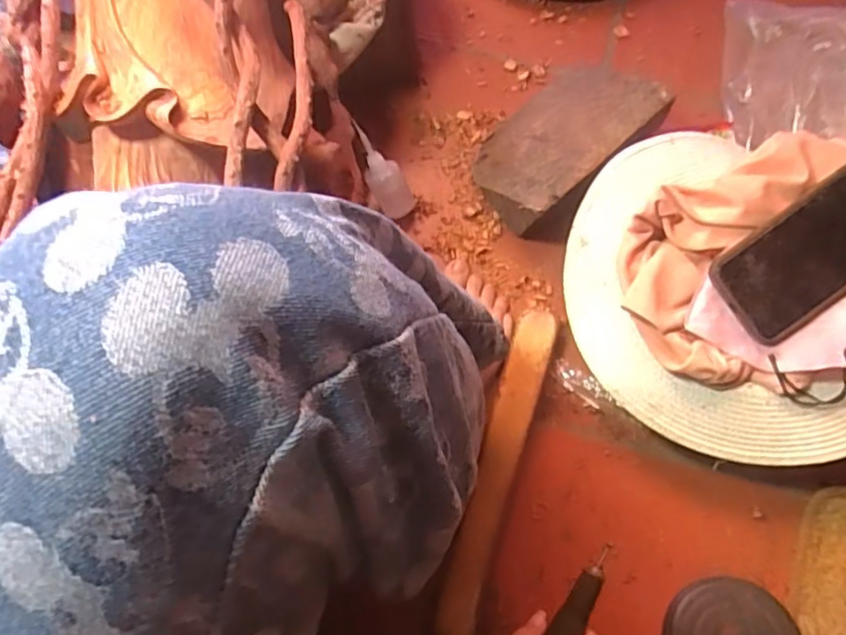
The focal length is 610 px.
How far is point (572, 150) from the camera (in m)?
0.600
